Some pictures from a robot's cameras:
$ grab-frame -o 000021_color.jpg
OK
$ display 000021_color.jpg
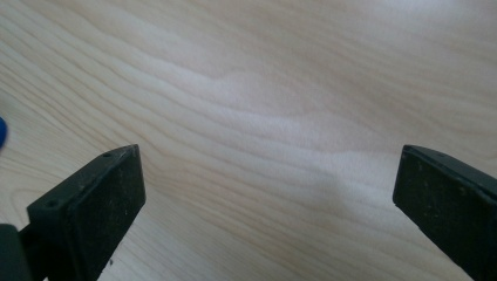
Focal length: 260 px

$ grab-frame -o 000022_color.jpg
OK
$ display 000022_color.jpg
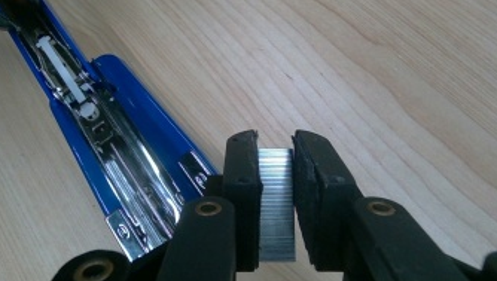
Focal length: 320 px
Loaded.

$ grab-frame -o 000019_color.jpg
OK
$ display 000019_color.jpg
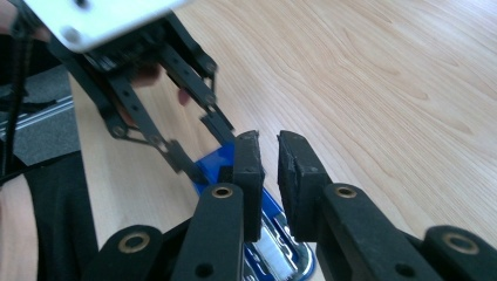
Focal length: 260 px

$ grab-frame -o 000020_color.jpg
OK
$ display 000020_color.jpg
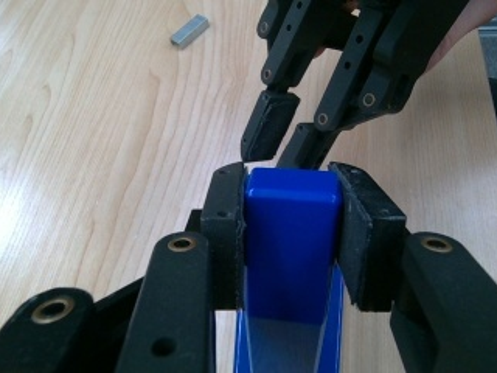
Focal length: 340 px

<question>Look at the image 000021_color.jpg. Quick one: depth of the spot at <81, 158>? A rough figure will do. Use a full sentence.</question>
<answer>The spot at <81, 158> has a depth from the camera of 15 cm.</answer>
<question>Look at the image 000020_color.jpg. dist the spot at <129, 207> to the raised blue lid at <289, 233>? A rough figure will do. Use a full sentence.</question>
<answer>The straight-line distance between the spot at <129, 207> and the raised blue lid at <289, 233> is 18 cm.</answer>
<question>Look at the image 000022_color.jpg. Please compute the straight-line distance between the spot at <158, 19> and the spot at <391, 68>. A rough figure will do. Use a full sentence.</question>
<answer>The segment joining the spot at <158, 19> and the spot at <391, 68> has a length of 14 cm.</answer>
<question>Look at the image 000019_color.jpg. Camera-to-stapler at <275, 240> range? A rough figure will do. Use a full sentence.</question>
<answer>The z-distance from the camera to the stapler at <275, 240> is 19 cm.</answer>
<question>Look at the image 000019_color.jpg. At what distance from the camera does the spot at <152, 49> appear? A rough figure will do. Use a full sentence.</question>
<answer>The range from the camera to the spot at <152, 49> is 17 cm.</answer>
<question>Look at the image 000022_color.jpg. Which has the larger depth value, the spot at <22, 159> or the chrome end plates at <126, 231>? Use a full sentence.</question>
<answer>Of the spot at <22, 159> and the chrome end plates at <126, 231>, the camera is farther from the spot at <22, 159>.</answer>
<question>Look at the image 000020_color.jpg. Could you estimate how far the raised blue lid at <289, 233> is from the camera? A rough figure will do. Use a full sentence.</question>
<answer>In camera coordinates, the raised blue lid at <289, 233> has a depth of 8 cm.</answer>
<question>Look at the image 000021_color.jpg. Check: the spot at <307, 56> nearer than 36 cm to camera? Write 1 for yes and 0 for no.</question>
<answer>1</answer>
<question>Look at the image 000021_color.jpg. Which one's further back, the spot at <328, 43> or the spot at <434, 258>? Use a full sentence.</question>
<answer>Ranking the spot at <328, 43> and the spot at <434, 258> by depth, the farther comes out as the spot at <328, 43>.</answer>
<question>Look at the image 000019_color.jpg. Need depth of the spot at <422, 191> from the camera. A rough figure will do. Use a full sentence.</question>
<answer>The distance from the camera to the spot at <422, 191> is 22 cm.</answer>
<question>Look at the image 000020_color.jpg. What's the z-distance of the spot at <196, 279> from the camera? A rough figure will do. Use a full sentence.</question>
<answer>The spot at <196, 279> appears at a camera distance of 6 cm.</answer>
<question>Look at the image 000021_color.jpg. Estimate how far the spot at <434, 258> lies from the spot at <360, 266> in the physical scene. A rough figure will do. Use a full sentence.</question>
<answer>The distance of the spot at <360, 266> from the spot at <434, 258> is about 4 cm.</answer>
